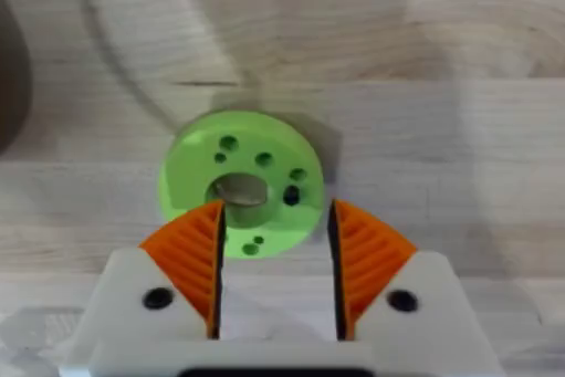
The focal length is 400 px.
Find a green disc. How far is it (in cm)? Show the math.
Pixel: (239, 147)
Opposite edges: (177, 140), (315, 226)
Size in the image = sqrt((315 - 177)^2 + (226 - 140)^2) = 163 px
True size ≈ 8.5 cm
Distance from the camera = focal length * true size / size in the image = 400 * 8.5 / 163 = 20.9 cm
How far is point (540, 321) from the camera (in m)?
0.30
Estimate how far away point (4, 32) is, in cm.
18.5
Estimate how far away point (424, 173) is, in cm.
22.3
